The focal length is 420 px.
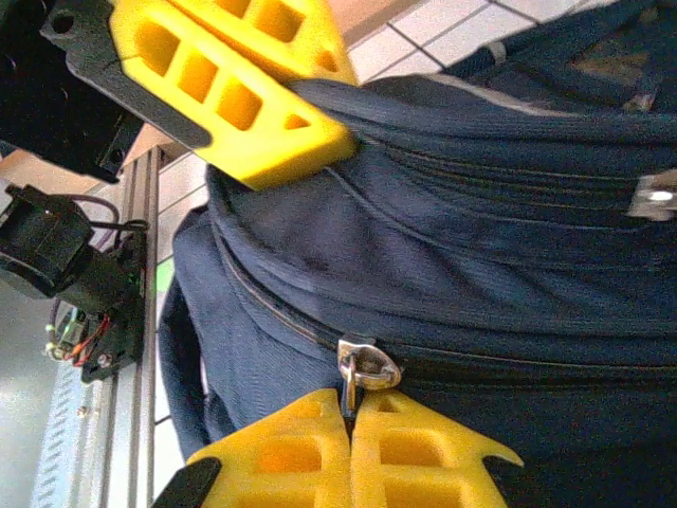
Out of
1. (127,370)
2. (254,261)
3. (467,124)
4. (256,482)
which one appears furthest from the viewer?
(127,370)

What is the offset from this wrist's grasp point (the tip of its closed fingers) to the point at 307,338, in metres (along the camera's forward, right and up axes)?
(0.004, -0.009, 0.016)

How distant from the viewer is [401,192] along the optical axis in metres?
0.096

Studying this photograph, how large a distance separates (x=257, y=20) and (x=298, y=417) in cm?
9.1

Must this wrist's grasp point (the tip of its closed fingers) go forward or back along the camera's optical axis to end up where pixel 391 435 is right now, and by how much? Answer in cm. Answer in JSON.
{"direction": "back", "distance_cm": 2.3}

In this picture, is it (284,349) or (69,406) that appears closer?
(284,349)

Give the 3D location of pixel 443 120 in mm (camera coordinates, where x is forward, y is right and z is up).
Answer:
(80, 20, 27)

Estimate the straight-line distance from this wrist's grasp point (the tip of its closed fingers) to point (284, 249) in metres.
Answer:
0.040

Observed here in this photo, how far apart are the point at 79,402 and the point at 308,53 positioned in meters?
0.442

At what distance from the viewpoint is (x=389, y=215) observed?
0.319 ft

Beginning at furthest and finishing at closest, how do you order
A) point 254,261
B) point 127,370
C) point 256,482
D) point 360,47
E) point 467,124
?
point 360,47 → point 127,370 → point 254,261 → point 467,124 → point 256,482

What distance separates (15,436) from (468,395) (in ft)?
1.695

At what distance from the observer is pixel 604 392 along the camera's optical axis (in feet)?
0.313

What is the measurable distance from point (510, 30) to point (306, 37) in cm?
44.3

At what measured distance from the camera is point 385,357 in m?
0.086

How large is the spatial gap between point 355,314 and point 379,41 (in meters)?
0.565

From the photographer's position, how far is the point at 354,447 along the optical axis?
0.066 meters

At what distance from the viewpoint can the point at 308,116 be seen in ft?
0.334

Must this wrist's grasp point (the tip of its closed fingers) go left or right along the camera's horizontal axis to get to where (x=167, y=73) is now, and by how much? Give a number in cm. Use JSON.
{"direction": "left", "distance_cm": 4.3}

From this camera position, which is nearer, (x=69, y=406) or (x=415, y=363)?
(x=415, y=363)

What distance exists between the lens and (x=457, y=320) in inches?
3.32

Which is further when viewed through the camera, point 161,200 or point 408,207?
point 161,200

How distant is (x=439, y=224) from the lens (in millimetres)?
91

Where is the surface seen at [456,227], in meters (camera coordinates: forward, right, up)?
(0.090, 0.025, 0.007)

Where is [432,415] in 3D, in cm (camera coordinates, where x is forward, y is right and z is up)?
(7.6, 1.7, -2.8)

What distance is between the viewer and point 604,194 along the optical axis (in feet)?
0.271

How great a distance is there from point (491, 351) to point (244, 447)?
5.2cm
